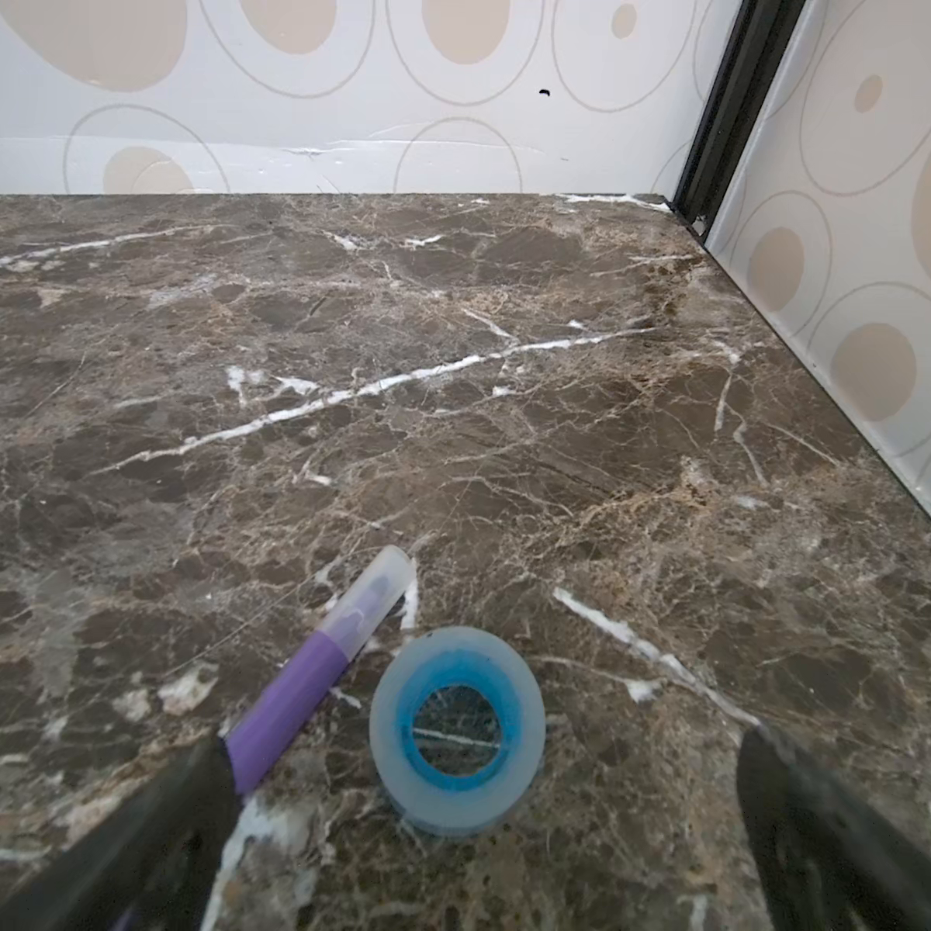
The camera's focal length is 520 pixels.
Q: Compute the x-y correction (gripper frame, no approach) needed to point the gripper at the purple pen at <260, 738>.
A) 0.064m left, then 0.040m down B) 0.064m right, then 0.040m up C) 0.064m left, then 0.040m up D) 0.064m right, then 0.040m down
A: A) 0.064m left, then 0.040m down
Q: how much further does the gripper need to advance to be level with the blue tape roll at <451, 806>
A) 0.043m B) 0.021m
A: B) 0.021m
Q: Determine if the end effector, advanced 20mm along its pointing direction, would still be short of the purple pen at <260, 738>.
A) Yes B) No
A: A) Yes
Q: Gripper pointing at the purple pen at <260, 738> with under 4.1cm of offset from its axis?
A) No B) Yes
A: A) No
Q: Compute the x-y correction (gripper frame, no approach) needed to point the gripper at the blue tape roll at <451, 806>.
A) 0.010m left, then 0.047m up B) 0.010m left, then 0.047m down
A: B) 0.010m left, then 0.047m down
